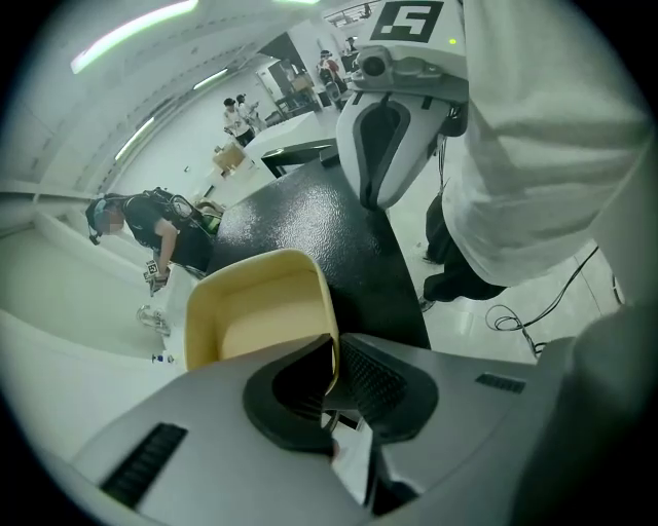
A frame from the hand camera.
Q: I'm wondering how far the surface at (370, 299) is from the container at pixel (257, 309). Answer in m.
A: 0.123 m
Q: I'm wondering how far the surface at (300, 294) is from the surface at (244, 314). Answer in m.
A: 0.074 m
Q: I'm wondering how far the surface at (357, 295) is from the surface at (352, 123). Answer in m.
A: 0.160 m
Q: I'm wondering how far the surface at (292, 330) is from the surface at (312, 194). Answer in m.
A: 0.191 m
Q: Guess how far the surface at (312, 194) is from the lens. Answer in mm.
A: 228 mm
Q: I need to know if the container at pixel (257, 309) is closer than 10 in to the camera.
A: Yes
